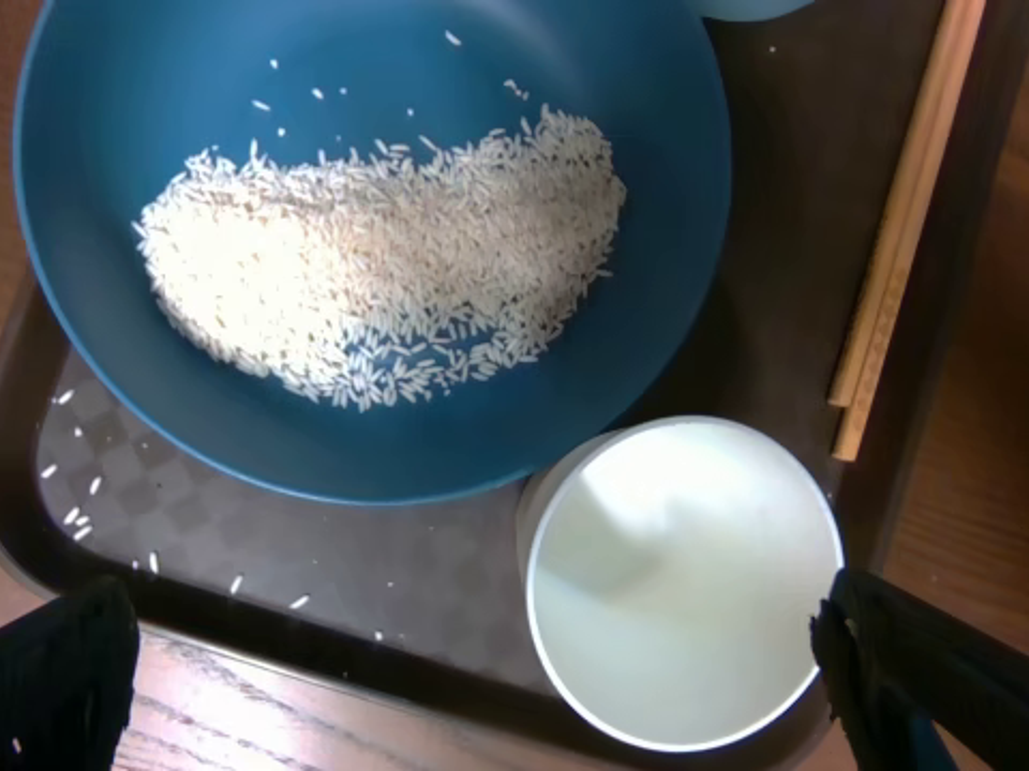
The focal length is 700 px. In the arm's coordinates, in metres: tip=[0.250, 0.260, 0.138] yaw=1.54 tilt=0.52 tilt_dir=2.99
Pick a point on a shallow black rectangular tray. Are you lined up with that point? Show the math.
Shallow black rectangular tray: pixel (822, 65)
Spot straight below the gripper: (437, 521)
Error right in the image ~ 0.143 m
Error up in the image ~ 0.169 m
Image right, in the arm's axes = (cos(yaw), sin(yaw)) = (cos(1.54), sin(1.54)) = (0.031, 1.000)
Image up, in the arm's axes = (-sin(yaw), cos(yaw)) = (-1.000, 0.031)
Move = error right * image right + error up * image up = 0.143 * (0.031, 1.000) + 0.169 * (-1.000, 0.031) = (-0.165, 0.148) m
New position = tip + move = (0.250, 0.260) + (-0.165, 0.148) = (0.085, 0.408) m
Length of the move = sqrt((-0.165)**2 + 0.148**2) = 0.222 m
Lined up (within 0.02 m)? 0.222 >= 0.02, so no
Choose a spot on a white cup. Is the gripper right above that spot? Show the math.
White cup: pixel (678, 532)
Spot straight below the gripper: (437, 521)
Error right in the image ~ 0.082 m
Error up in the image ~ -0.003 m
Image right, in the arm's axes = (cos(yaw), sin(yaw)) = (cos(1.54), sin(1.54)) = (0.031, 1.000)
Image up, in the arm's axes = (-sin(yaw), cos(yaw)) = (-1.000, 0.031)
Move = error right * image right + error up * image up = 0.082 * (0.031, 1.000) + (-0.003) * (-1.000, 0.031) = (0.006, 0.082) m
New position = tip + move = (0.250, 0.260) + (0.006, 0.082) = (0.256, 0.342) m
Length of the move = sqrt(0.006**2 + 0.082**2) = 0.082 m
Lined up (within 0.02 m)? 0.082 >= 0.02, so no
